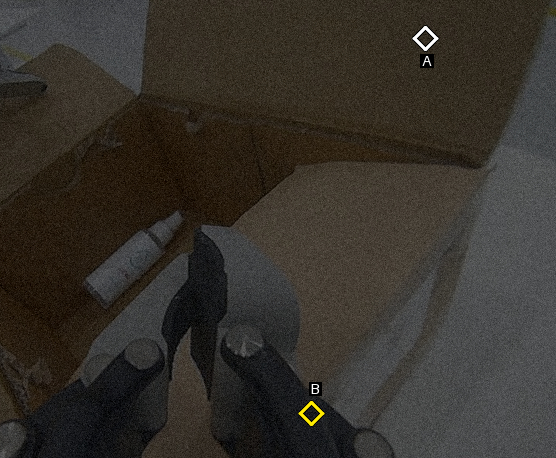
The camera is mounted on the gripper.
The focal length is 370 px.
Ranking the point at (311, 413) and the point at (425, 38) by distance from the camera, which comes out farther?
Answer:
point at (425, 38)
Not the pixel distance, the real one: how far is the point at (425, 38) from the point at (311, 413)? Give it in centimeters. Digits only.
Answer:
19.8
